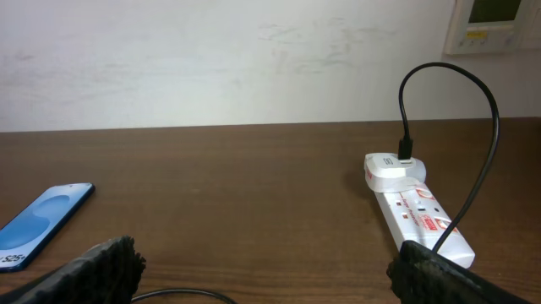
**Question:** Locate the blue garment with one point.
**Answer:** not in this picture

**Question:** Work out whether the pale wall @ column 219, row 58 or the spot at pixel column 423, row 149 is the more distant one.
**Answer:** the pale wall @ column 219, row 58

